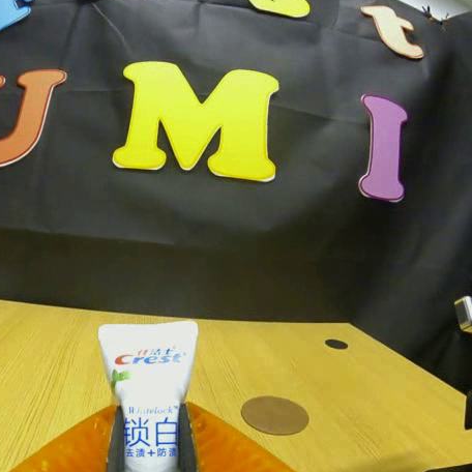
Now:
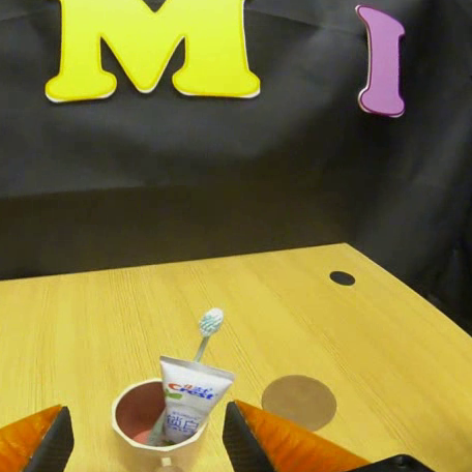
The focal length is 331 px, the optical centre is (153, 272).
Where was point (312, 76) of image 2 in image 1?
[320, 163]
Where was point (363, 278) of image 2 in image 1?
[358, 346]
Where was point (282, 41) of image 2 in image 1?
[298, 132]
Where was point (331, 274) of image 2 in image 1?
[327, 341]
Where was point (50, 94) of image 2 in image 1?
[115, 160]
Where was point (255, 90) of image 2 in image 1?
[271, 175]
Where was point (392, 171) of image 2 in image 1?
[391, 250]
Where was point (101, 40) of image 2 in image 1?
[159, 123]
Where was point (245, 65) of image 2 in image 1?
[265, 154]
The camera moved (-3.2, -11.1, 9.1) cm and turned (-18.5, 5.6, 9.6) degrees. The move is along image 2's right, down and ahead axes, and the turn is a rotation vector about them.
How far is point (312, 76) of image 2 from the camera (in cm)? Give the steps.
Same point in image 1: (320, 163)
Lens distortion: too large to triangulate
Depth: about 41.9 cm
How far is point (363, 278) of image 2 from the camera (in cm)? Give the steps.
Same point in image 1: (358, 346)
Lens distortion: too large to triangulate
Depth: about 52.4 cm
